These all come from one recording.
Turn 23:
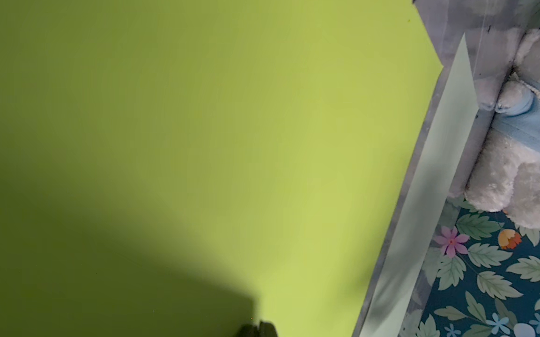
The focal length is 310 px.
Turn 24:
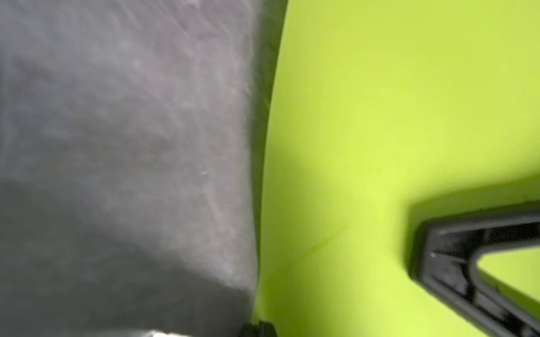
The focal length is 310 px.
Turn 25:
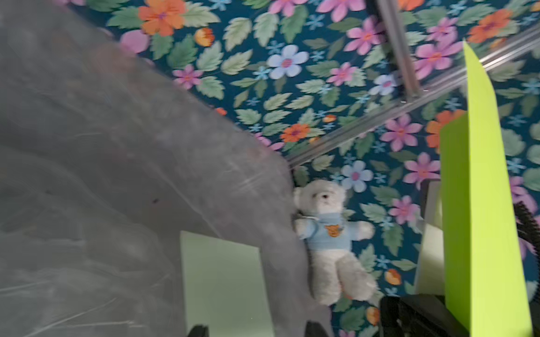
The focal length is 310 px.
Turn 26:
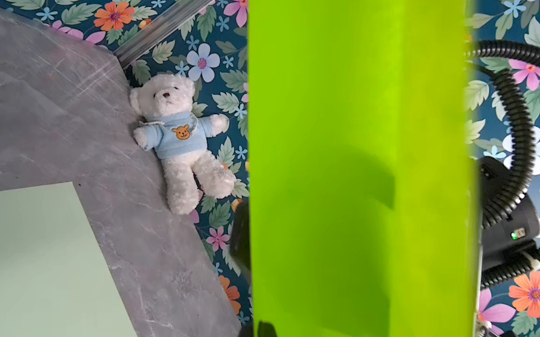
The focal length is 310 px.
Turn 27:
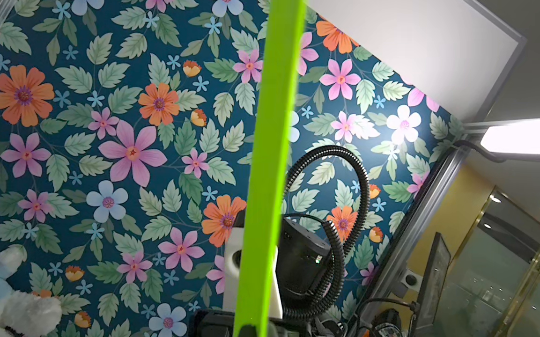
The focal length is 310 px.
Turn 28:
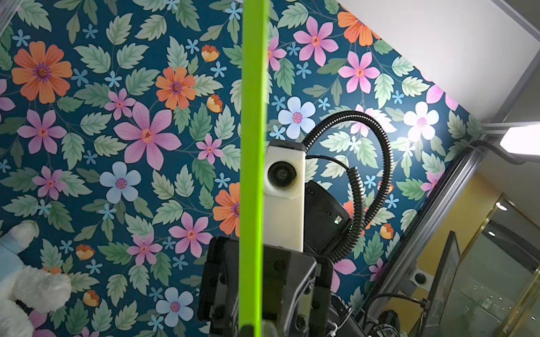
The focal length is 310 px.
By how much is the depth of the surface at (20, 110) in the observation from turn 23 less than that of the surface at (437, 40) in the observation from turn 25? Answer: 0.677 m.
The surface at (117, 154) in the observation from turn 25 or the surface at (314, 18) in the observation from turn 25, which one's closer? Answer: The surface at (117, 154) in the observation from turn 25.
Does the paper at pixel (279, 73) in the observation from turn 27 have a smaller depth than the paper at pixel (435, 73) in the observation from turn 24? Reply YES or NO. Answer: YES.
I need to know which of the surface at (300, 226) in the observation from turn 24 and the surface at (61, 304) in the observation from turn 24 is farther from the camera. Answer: The surface at (300, 226) in the observation from turn 24.
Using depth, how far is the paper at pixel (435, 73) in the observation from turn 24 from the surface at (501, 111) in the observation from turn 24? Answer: 0.022 m.
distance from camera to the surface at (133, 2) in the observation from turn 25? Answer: 0.483 m.
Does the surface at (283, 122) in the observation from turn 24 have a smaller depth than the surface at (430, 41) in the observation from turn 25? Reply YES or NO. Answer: YES.
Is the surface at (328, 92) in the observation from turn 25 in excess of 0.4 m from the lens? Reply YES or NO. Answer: YES.
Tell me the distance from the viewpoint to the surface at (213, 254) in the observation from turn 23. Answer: 0.078 m.
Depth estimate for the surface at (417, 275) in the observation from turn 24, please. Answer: 0.095 m.
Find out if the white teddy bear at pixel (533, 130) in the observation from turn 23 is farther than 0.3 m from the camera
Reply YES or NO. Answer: YES.
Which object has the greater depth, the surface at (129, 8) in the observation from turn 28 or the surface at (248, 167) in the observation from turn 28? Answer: The surface at (129, 8) in the observation from turn 28.
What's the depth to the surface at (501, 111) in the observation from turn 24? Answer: 0.097 m.
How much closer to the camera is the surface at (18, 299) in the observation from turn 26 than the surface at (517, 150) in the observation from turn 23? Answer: 0.182 m.
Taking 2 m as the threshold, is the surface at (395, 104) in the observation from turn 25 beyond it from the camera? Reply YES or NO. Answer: NO.
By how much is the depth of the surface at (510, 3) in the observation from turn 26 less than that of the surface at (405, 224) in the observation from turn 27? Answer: 0.168 m.
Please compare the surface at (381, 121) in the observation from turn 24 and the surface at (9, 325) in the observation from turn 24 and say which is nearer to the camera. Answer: The surface at (9, 325) in the observation from turn 24.
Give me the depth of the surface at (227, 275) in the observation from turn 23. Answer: 0.085 m.
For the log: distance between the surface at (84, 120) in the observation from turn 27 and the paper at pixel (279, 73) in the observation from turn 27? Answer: 0.730 m.
